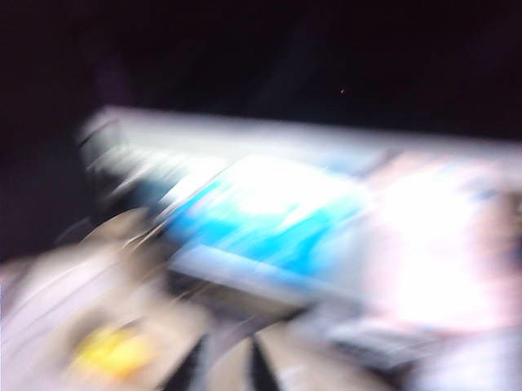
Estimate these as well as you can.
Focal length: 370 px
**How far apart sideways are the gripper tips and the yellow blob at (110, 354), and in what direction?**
Roughly 191 millimeters to the left for the yellow blob at (110, 354).

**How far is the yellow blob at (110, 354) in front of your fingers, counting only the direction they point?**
228 millimeters or so.

